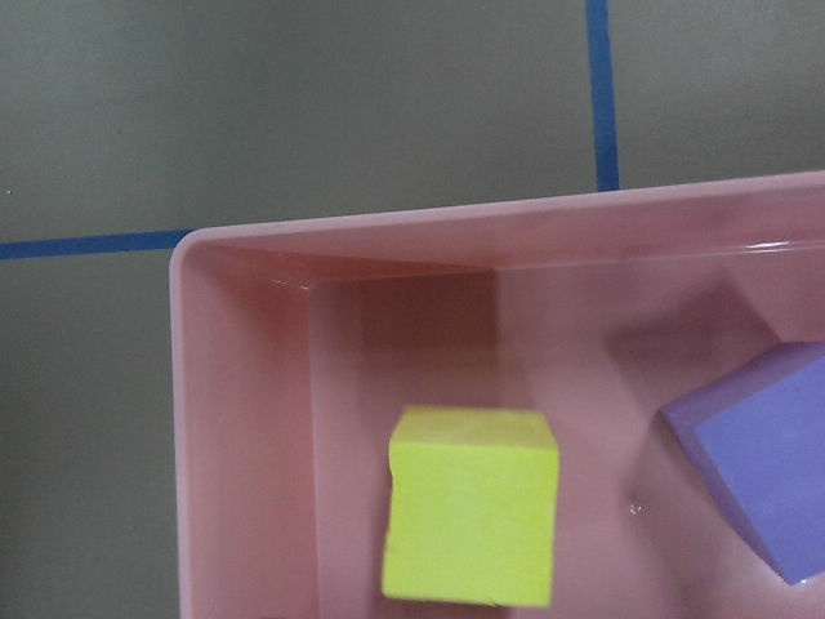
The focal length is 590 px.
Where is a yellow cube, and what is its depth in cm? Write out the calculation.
Location: (473, 470)
Edges: (392, 501), (555, 510)
Apparent size = √((555 − 392)² + (510 − 501)²) = 163 px
True size ≈ 6.1 cm
Distance = focal length × true size / apparent size = 590 × 6.1 / 163 = 22.1 cm
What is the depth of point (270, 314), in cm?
27.2
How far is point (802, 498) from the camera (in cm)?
20.0
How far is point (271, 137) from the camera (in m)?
0.32
